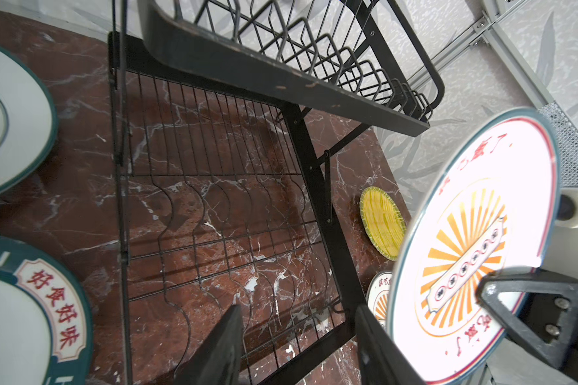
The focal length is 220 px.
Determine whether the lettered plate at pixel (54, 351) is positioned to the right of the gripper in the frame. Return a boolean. false
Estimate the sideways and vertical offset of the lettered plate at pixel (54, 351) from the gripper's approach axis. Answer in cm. left by 20.4 and down by 10.2
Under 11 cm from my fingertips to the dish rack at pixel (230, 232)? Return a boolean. false
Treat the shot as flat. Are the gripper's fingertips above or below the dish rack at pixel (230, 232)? below
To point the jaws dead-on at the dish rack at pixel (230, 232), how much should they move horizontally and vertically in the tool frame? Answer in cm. left by 10.4 and down by 10.4
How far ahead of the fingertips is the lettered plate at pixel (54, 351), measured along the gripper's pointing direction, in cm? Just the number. 4.4
